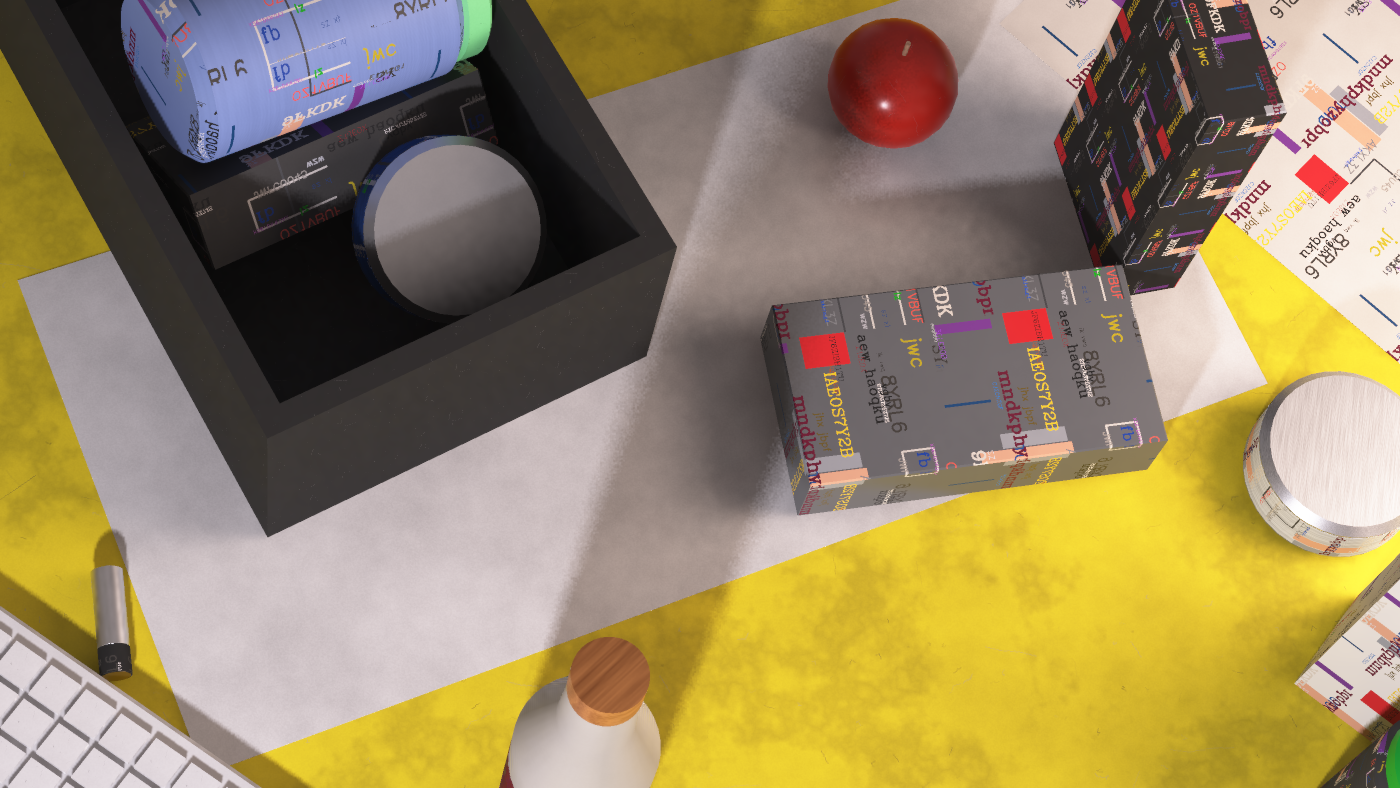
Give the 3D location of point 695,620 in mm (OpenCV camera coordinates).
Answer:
(-2, 104, 1394)

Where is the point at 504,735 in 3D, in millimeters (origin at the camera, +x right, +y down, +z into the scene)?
(-88, 153, 1361)

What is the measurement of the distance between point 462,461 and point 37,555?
0.197 metres

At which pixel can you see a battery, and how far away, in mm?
(111, 623), 1343 mm

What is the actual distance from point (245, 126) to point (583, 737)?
327mm

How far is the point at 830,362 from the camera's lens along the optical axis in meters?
1.410

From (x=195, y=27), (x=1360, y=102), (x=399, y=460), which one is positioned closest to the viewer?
(x=195, y=27)

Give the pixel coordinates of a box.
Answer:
(1166,133)

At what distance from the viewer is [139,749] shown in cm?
132.1

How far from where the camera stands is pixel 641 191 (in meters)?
1.341

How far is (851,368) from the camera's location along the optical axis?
1.410 m

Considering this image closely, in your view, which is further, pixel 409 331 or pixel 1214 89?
pixel 409 331

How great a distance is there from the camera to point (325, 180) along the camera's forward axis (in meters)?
1.378

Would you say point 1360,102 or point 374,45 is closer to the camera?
point 374,45

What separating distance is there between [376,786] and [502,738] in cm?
6.0

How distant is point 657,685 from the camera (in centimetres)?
137.9

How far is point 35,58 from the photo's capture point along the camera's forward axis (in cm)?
138.1

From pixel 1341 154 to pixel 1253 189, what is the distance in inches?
2.08

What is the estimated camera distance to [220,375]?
1.308m
